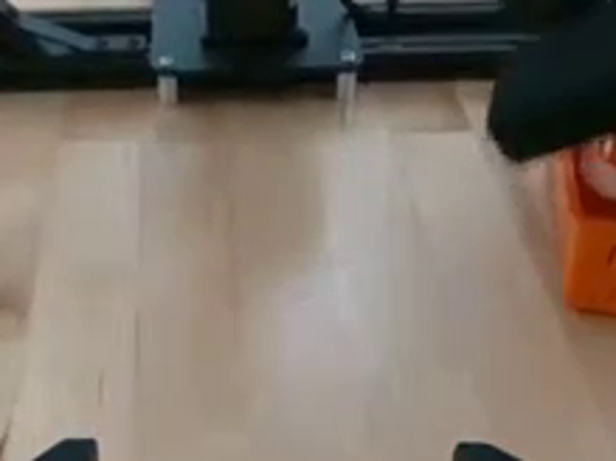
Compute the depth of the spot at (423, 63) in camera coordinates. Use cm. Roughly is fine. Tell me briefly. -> Along the camera's viewing axis, the spot at (423, 63) is 58cm out.
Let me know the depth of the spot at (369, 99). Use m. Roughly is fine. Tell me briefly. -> Seen from the camera, the spot at (369, 99) lies at a depth of 0.56m.
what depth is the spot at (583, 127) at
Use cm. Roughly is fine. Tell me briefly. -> The spot at (583, 127) lies at roughly 32cm from the camera.
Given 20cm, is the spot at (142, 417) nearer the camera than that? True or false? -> False
